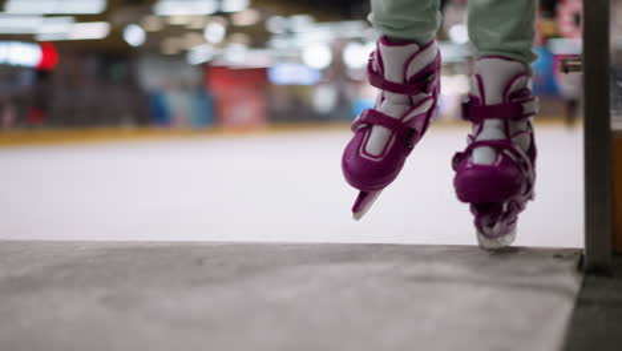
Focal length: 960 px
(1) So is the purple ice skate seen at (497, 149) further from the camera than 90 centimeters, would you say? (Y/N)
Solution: Y.
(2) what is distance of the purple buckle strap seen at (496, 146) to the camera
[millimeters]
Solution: That's 1327 millimeters.
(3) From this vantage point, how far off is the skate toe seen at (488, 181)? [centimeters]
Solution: It's 129.3 centimeters away.
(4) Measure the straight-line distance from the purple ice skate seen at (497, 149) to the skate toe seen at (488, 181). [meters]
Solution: That's roughly 0.060 meters.
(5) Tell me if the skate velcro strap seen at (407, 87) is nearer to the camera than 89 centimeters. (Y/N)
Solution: N.
